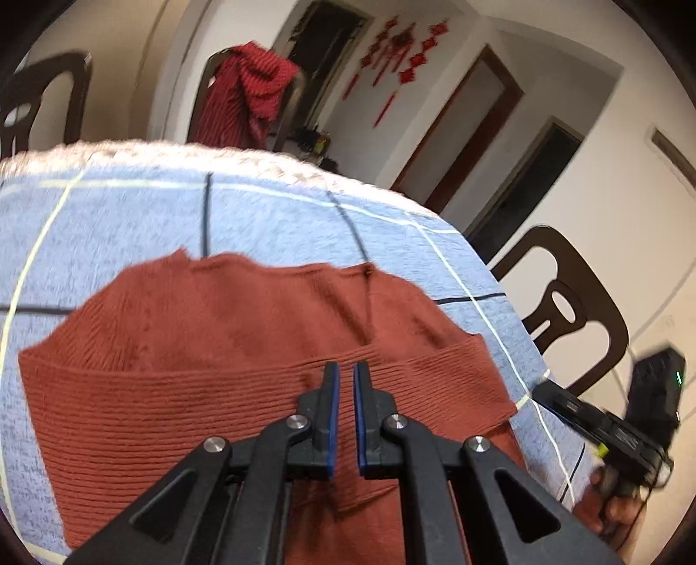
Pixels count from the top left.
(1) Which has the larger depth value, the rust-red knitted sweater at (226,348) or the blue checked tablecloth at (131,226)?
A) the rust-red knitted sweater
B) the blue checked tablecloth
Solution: B
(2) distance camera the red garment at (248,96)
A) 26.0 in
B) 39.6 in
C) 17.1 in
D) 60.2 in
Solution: A
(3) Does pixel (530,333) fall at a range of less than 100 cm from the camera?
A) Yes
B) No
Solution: A
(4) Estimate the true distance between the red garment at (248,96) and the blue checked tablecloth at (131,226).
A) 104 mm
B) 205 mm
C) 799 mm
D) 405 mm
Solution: C
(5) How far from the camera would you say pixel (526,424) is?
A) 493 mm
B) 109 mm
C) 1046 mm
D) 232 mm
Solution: D
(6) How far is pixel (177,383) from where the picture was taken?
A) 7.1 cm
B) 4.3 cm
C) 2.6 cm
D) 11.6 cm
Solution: D
